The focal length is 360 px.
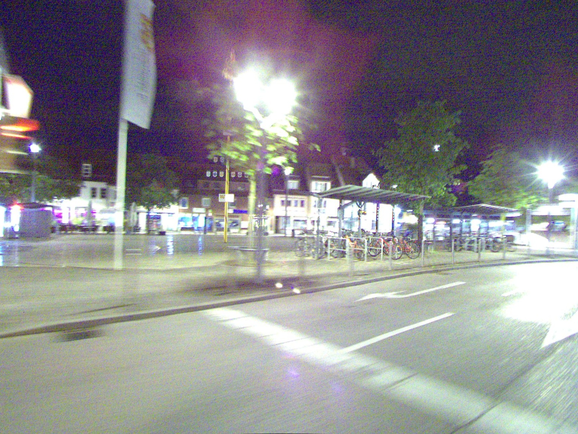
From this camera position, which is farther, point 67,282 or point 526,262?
point 526,262

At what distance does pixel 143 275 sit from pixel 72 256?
662cm

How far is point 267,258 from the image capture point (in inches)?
502

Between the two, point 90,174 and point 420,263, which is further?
point 90,174

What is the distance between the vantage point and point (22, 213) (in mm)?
27296

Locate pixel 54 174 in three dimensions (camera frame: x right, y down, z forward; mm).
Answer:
(-27003, -4713, 40662)

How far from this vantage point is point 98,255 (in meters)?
13.2

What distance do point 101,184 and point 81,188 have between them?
2647mm

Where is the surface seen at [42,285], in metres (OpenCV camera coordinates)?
(-5.17, 1.37, 7.37)

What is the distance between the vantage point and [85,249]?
16.2 m

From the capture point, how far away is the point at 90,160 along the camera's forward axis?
5095 cm

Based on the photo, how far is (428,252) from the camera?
16.5 meters

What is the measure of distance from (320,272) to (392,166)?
1151 centimetres

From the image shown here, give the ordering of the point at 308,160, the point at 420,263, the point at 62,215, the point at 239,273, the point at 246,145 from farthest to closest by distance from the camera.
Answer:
the point at 308,160 > the point at 62,215 > the point at 420,263 > the point at 246,145 > the point at 239,273

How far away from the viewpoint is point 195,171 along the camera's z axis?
57.4 metres

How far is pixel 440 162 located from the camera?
1705cm

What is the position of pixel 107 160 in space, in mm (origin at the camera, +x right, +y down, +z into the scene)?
(-27454, -8299, 53626)

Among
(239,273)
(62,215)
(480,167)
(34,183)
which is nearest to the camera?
(239,273)

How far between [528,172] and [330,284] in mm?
23107

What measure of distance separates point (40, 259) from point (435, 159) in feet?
56.7

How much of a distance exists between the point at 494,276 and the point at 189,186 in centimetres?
4949

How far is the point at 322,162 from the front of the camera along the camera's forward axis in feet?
203

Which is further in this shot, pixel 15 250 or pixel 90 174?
pixel 90 174
